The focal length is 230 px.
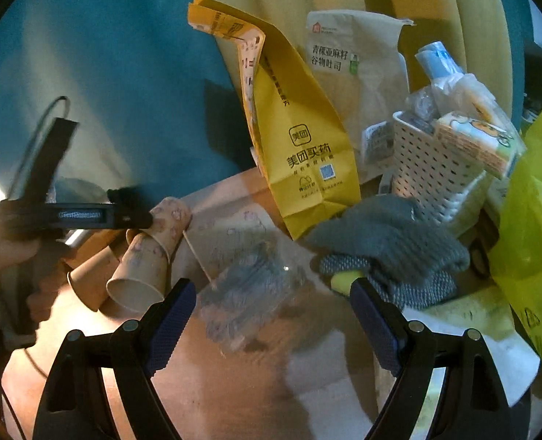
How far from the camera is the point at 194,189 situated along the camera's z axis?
40.8 cm

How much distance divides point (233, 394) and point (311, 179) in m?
0.217

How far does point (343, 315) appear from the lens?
0.185 meters

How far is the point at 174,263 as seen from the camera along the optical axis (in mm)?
275

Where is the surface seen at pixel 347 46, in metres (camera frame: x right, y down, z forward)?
(0.084, -0.193, 0.185)

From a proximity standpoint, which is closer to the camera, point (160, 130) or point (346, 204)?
point (346, 204)

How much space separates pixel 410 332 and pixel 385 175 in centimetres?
24.0

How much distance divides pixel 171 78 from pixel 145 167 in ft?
0.535

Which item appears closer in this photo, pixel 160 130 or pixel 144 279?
pixel 144 279

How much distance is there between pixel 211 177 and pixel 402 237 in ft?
1.137

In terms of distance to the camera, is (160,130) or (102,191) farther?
(102,191)

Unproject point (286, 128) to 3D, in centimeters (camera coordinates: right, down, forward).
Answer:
(1.3, -7.9, 18.5)

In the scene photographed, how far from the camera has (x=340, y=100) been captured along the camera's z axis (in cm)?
23.5

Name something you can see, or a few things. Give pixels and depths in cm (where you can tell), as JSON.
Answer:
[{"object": "crumpled clear plastic cup", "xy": [247, 297]}, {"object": "table", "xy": [240, 381], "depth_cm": 16.3}, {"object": "grey glove", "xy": [386, 242], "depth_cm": 15.1}]

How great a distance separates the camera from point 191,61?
27.6 cm

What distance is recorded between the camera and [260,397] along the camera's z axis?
148 millimetres

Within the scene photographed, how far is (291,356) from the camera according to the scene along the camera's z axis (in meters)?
0.171

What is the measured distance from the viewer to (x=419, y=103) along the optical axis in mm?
158
